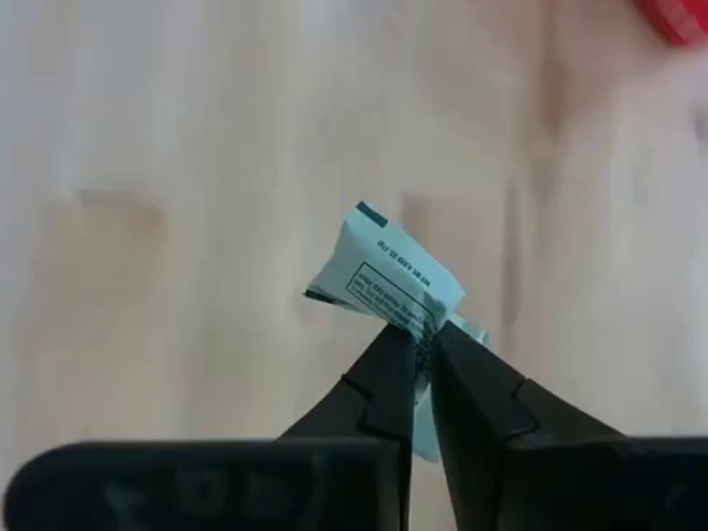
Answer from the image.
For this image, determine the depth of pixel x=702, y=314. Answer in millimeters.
~184 millimeters
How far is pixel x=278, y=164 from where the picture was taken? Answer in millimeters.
~185 millimeters
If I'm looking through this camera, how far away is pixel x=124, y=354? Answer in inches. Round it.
~7 inches
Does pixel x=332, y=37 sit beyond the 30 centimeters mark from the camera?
No
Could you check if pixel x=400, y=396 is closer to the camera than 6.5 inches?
Yes
